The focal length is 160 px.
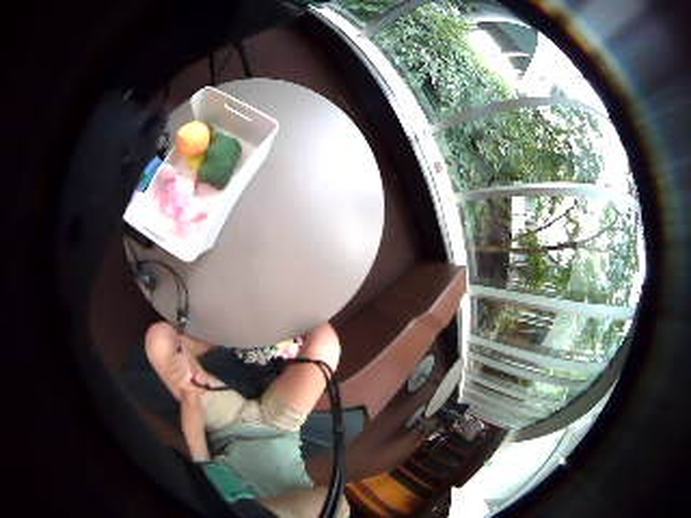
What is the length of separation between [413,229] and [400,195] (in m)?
0.34

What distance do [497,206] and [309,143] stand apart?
1570 millimetres

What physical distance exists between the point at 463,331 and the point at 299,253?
2296mm

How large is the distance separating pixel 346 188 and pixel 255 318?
0.51 metres

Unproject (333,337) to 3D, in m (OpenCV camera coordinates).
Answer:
(-0.058, 0.302, 0.513)

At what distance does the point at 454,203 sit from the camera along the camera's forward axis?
1.36 meters

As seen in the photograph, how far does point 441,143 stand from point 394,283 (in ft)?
4.36

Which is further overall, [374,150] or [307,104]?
[374,150]

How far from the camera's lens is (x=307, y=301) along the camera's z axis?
0.50 metres

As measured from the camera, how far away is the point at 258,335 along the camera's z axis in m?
0.42

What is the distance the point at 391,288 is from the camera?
1.29m

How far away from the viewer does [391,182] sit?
1322mm

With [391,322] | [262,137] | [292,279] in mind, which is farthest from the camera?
[391,322]

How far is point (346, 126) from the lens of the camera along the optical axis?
51.5cm

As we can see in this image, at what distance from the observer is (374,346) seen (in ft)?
2.68

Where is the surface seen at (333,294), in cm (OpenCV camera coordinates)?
(-5.8, 15.4, 54.0)

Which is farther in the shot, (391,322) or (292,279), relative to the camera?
(391,322)

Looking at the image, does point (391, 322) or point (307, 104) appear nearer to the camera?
point (307, 104)

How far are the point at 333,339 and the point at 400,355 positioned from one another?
1.932ft

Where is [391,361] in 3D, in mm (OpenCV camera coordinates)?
(238, 650, 810)

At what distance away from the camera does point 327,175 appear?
1.647 ft

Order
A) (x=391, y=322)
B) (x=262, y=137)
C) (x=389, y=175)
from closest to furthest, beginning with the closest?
(x=262, y=137)
(x=391, y=322)
(x=389, y=175)

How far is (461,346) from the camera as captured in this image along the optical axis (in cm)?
178.0
